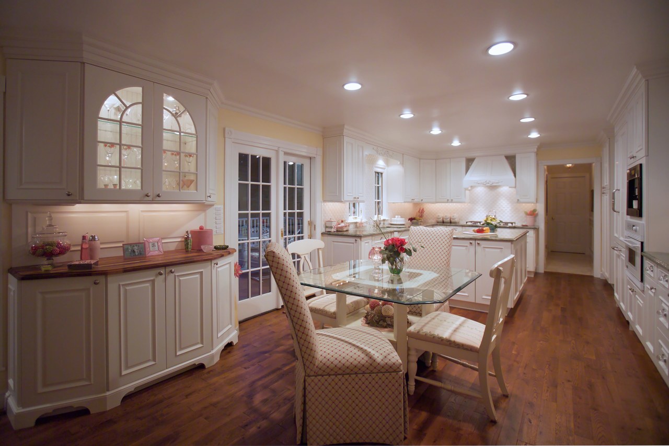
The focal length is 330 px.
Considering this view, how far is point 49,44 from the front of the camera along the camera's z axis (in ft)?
7.16

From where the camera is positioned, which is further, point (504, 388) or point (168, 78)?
point (168, 78)

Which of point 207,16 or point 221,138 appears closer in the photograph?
point 207,16

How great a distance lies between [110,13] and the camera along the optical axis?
77.6 inches

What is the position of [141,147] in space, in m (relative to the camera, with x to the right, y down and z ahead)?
(-1.49, -0.58, 2.54)

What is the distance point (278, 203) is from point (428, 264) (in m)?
1.98

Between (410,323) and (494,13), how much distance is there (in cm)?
223

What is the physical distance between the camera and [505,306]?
2297 millimetres

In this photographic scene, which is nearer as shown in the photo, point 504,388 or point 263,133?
point 504,388

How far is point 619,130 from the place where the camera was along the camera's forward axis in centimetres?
401

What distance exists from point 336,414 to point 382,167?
523 cm

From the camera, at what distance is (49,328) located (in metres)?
2.07

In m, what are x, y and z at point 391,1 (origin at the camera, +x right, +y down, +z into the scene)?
(0.33, -1.26, 1.88)

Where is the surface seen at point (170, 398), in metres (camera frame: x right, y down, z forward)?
(-1.14, 1.22, 2.29)

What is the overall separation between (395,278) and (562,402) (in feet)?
4.44

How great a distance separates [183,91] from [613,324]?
499cm

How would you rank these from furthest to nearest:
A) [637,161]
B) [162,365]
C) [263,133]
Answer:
[263,133] > [637,161] > [162,365]

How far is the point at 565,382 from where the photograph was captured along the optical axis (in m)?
2.45

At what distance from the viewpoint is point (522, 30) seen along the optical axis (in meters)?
2.17

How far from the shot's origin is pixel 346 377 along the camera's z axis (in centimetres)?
177

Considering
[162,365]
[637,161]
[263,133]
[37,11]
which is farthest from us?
[263,133]

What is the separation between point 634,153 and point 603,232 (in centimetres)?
325

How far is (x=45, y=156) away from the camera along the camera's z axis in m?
2.21
